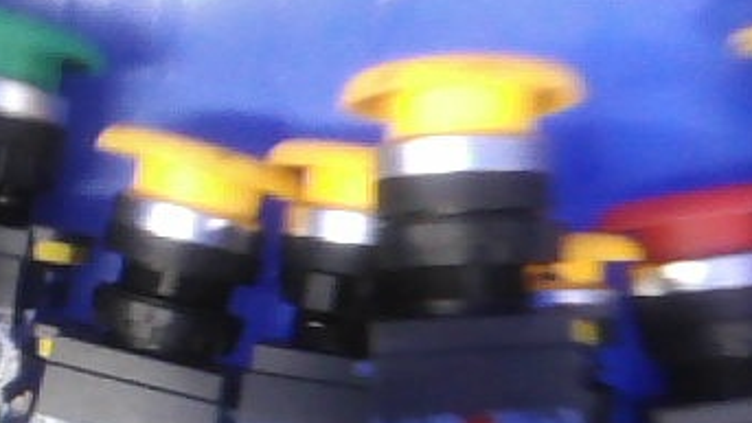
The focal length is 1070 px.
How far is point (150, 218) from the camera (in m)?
0.19
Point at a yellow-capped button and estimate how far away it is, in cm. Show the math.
Location: (474, 93)
Edge pixels: (342, 100), (583, 88)
Span in pixels = √((583 − 342)² + (100 − 88)²) = 241 px
True span ≈ 3.8 cm
Depth = focal length × true span / span in pixels = 1070 × 3.8 / 241 = 16.9 cm
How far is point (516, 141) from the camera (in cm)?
16.6
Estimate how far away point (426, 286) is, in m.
0.17
